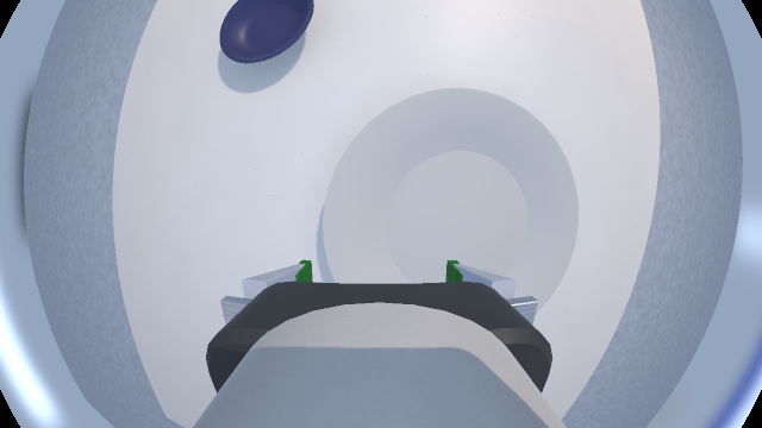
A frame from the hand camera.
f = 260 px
Query: Do I correct left or right to get aligned with the bowl seen at (263, 27)? Tell me briefly.
Result: Left, no doubt.
Query: How far past the fingertips, in the pointing direction, is the bowl seen at (263, 27)? Tell me briefly.
Result: 5.2 cm in the pointing direction.
Query: What direction, left or right, puts the gripper in line with the plate seen at (453, 195)? Tell me briefly.
Result: It's right for the plate seen at (453, 195).
Query: How do I reposition the tool tip sideways and up or down so it's aimed at the point at (643, 96)? Tell me briefly.
Result: I'd say 33.7 cm right and 18.3 cm up.
Query: gripper to the point at (492, 247): go left or go right? Tell me briefly.
Result: Hmm, right.
Query: to reach the point at (466, 108) do the jaws go right? Write 1 for yes and 0 for no.
Result: 1
